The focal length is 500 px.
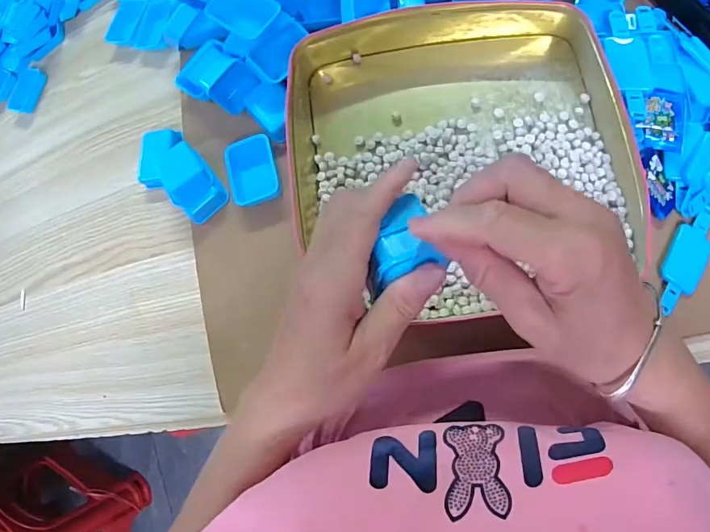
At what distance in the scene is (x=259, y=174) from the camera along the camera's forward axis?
41.4cm

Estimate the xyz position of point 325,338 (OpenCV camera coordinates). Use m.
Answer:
(-0.015, 0.036, 0.245)

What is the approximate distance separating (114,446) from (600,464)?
1.486 m

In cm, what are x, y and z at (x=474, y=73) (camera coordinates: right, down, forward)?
(9.8, -17.0, 39.9)

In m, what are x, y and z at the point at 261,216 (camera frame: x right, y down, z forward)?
(-0.082, -0.045, 0.436)

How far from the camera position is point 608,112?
1.147ft

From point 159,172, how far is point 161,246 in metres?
0.079

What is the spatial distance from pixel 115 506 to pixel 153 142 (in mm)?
1012

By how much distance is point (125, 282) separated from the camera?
46.7cm

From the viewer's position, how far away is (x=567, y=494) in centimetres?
18.8

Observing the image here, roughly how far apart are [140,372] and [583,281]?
1.376 feet

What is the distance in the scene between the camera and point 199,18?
0.413 meters

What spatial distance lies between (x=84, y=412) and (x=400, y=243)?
1.385ft

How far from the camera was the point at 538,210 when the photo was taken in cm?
19.5

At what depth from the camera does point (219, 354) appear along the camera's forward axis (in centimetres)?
43.0

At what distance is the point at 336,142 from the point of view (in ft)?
1.357

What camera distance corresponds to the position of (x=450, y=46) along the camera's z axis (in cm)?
40.6
